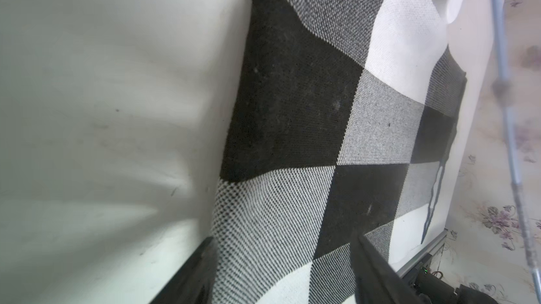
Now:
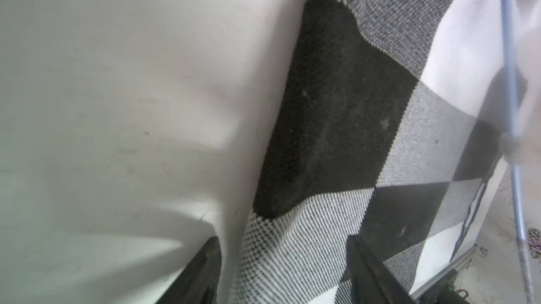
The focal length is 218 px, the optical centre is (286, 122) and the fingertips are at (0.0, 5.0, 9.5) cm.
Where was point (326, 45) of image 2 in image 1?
[271, 30]
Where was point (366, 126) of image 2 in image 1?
[319, 106]
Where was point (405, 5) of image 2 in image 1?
[341, 4]
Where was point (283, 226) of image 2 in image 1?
[248, 191]
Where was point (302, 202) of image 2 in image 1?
[266, 174]
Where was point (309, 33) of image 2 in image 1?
[256, 22]
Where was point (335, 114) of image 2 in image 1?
[287, 92]
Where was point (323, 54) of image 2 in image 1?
[268, 38]
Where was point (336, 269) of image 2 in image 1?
[307, 245]
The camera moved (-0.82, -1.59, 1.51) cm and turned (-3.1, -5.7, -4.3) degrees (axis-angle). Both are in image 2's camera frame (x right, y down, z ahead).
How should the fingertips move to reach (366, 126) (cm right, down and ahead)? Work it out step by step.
Same point in image 1: (319, 106)
Lens distortion: small
Corrected for the turn = (319, 106) rotated by (3.1, 5.7, 4.3) degrees = (343, 97)
Shift in y = 97 − 126 = -29 px
Pixels from centre = 97 − 122 = -25 px
Depth = (focal length × move down − pixels from centre × move ahead) ÷ shift = (218 × (-1.59) − (-25) × 1.51) ÷ (-29) = (-346.62 − (-37.75)) ÷ (-29) = -308.87 ÷ (-29) = 10.7 cm
Right of the camera = (x − centre x) × depth ÷ focal length = (366 − 286) × 10.7 ÷ 218 = 3.9 cm
Down from the camera = (y − centre y) × depth ÷ focal length = (126 − 122) × 10.7 ÷ 218 = 0.2 cm
Offset = (right, down, depth) − fingertips = (3.9, 0.2, 10.7) − (0.0, 5.0, 9.5) = (3.9, -4.8, 1.2) cm
Between the fingers? no
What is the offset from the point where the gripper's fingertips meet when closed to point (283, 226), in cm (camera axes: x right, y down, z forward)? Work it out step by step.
Same point in image 1: (248, 191)
Lens distortion: small
Corrected for the turn = (248, 191) rotated by (3.1, 5.7, 4.3) degrees = (266, 175)
Shift in y = 175 − 226 = -51 px
Pixels from centre = 175 − 122 = 53 px
Depth = (focal length × move down − pixels from centre × move ahead) ÷ shift = (218 × (-1.59) − 53 × 1.51) ÷ (-51) = (-346.62 − 80.03) ÷ (-51) = -426.65 ÷ (-51) = 8.4 cm
Right of the camera ≈ -0.1 cm
Down from the camera ≈ 3.7 cm
Offset = (right, down, depth) − fingertips = (-0.1, 3.7, 8.4) − (0.0, 5.0, 9.5) = (-0.1, -1.3, -1.1) cm
Between the fingers? maybe
